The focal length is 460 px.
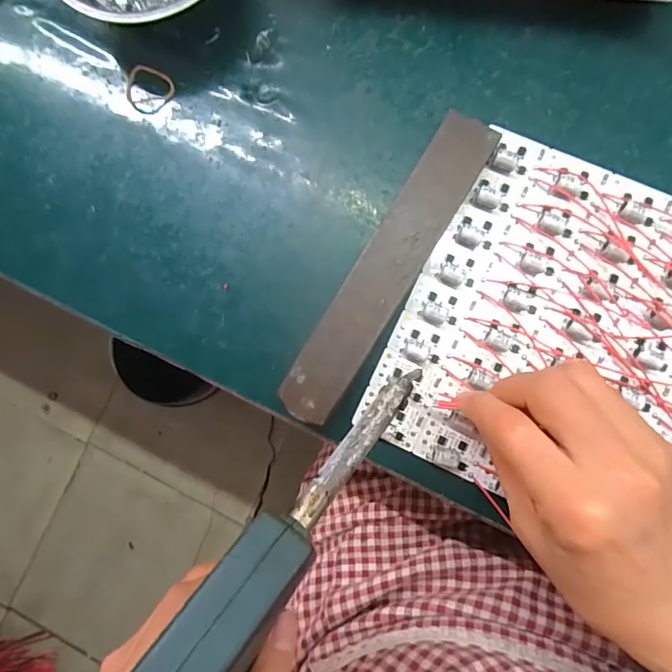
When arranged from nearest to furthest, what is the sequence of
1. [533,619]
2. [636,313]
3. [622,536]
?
1. [622,536]
2. [636,313]
3. [533,619]

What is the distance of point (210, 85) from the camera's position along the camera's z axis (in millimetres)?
303

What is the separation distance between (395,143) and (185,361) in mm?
190

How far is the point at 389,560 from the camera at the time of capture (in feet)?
1.205

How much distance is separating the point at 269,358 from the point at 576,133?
235 mm

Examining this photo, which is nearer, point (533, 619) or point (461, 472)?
point (461, 472)

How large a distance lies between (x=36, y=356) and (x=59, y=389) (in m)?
0.088

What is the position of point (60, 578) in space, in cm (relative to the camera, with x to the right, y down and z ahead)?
(-65.6, 57.6, 109.2)

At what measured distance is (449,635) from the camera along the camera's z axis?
30.3 cm

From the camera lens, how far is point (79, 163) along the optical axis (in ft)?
0.998

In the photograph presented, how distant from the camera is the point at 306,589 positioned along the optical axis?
1.215ft

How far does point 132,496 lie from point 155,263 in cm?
93.0

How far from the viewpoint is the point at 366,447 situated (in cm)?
21.0

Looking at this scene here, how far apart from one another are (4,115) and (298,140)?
203mm

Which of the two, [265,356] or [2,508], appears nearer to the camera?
[265,356]

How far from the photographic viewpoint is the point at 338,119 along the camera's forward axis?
11.61 inches

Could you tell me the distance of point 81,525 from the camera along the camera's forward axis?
1089 millimetres

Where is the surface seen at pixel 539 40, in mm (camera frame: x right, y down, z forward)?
(127, -185, 288)

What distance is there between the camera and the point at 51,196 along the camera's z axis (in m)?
0.302

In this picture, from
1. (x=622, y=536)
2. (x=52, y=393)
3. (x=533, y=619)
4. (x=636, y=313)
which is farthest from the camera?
(x=52, y=393)

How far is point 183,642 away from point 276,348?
16.3 centimetres

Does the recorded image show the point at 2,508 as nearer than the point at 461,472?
No

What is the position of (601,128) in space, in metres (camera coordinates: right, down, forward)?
(0.164, -0.128, 0.283)
